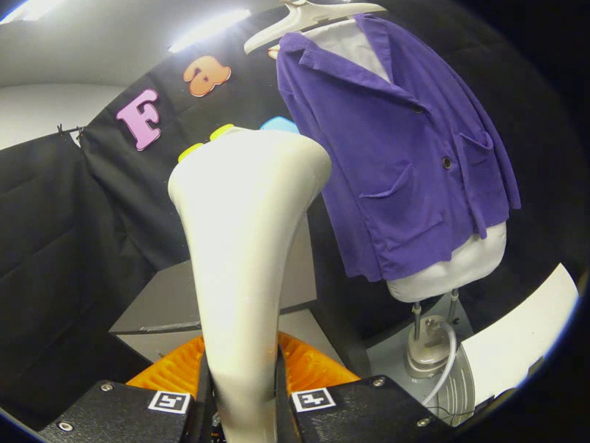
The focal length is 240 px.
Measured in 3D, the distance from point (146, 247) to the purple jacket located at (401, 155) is 1.206 m.
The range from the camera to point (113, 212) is 0.973 m.
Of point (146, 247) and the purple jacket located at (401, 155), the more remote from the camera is point (146, 247).
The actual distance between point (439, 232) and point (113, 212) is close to 1.322 m.
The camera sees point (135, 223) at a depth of 1.030 m.
